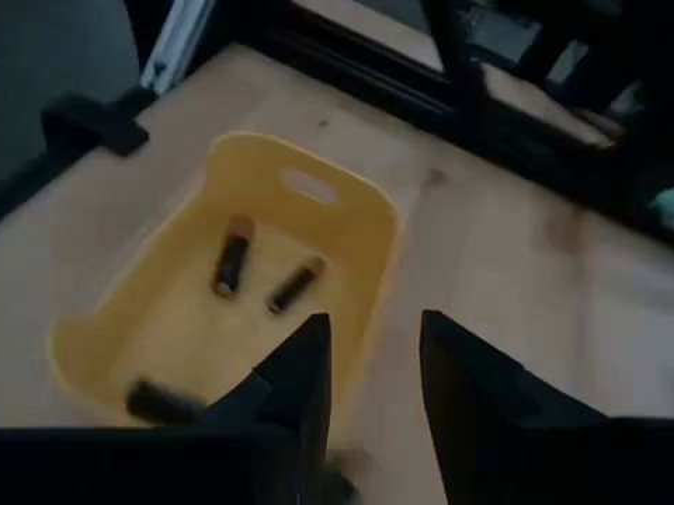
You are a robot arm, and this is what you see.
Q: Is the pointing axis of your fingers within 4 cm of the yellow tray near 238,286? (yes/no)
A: no
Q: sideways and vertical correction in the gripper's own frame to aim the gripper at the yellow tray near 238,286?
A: Move the gripper 5.4 cm to the left and 4.2 cm down.
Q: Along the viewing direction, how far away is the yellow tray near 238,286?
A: 23.4 cm or so.
